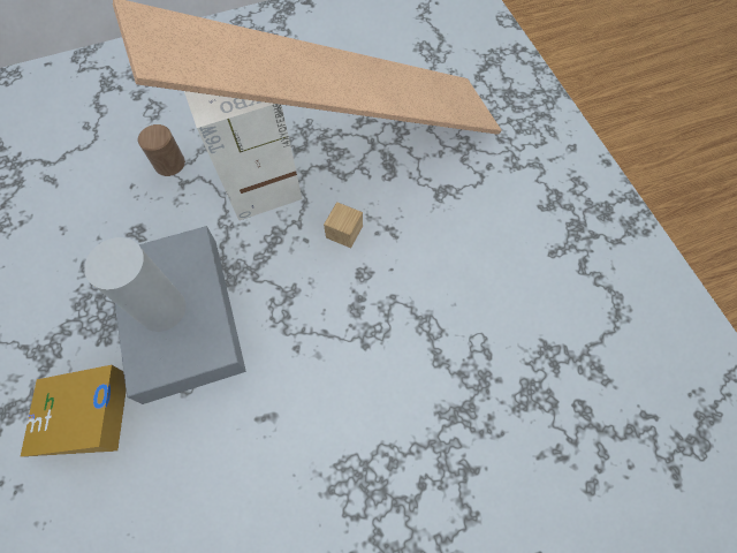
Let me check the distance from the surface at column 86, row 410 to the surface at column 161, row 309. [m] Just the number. 0.07
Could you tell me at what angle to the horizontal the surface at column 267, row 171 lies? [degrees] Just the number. 90
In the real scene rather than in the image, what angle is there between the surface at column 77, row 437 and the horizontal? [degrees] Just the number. 22
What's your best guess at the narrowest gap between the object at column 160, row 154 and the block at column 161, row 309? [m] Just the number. 0.06
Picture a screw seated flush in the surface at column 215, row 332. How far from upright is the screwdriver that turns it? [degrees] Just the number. 0
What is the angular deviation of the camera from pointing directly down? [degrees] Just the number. 25
